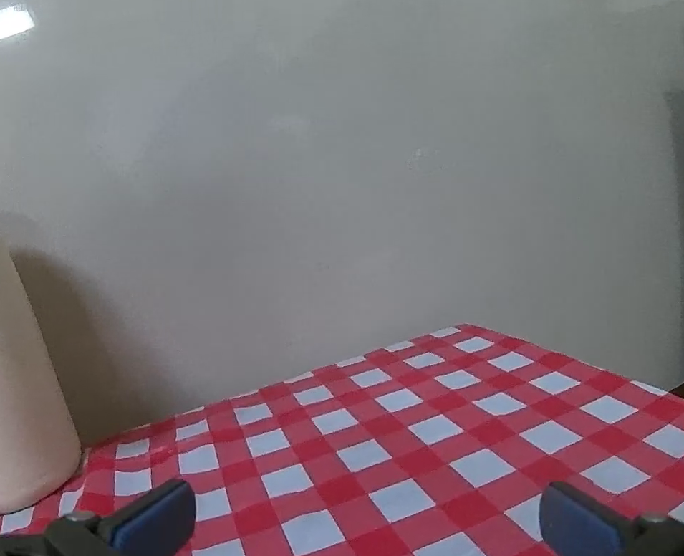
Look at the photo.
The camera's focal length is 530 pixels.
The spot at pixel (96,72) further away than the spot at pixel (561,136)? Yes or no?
No
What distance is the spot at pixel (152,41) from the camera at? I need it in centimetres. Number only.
45.4
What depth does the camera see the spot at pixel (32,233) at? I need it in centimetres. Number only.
43.1
